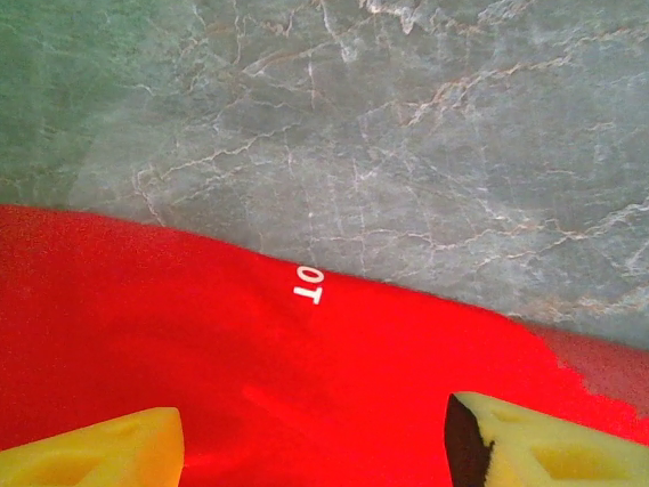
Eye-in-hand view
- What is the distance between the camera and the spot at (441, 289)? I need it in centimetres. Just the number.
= 17.1
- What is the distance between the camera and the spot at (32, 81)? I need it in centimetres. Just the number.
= 13.2
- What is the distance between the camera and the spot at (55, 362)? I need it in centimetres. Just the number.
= 13.0
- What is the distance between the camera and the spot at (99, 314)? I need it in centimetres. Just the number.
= 13.4
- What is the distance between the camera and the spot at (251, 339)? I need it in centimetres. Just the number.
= 14.6
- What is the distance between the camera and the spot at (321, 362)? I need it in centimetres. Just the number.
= 15.2
